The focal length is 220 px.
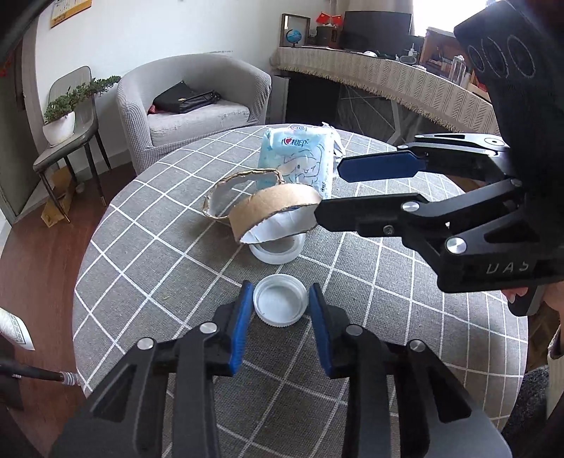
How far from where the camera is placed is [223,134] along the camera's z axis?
28.4 cm

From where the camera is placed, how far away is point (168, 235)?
0.154 meters

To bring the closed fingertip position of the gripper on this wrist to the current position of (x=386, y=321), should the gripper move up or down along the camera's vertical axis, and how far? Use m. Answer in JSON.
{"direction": "down", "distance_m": 0.022}

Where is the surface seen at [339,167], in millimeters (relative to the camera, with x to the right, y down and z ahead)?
(40, -44, 138)

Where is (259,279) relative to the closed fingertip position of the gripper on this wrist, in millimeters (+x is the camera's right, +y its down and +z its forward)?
(-13, -5, 7)

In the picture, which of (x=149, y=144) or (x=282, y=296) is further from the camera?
(x=149, y=144)

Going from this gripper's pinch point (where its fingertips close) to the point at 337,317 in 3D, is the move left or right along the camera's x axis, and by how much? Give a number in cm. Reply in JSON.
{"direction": "right", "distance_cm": 2.6}

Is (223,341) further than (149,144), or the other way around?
(149,144)

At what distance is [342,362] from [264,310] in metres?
0.064

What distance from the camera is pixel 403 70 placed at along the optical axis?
0.572 metres

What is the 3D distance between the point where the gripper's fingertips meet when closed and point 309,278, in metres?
0.023

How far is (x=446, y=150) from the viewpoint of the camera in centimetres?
9.7

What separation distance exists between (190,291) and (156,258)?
1.58 inches

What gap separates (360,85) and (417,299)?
1.038m

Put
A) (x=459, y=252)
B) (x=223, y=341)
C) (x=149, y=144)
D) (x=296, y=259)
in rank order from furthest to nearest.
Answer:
(x=149, y=144) > (x=296, y=259) > (x=223, y=341) > (x=459, y=252)

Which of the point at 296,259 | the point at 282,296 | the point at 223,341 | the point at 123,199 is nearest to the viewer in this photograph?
the point at 223,341

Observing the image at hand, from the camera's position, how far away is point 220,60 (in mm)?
913

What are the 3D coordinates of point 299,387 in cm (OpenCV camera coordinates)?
(1.0, 8.1, 9.3)

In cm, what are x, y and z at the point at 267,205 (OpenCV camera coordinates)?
(-0.7, -1.6, 12.7)

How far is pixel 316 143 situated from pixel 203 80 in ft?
4.168

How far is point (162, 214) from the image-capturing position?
169 millimetres

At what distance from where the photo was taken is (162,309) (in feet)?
0.377

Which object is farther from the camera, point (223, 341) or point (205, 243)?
point (205, 243)

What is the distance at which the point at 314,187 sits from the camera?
0.528 feet

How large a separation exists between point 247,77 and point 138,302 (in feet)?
3.550

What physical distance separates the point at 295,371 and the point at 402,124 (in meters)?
1.263

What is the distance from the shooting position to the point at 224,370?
0.064 metres
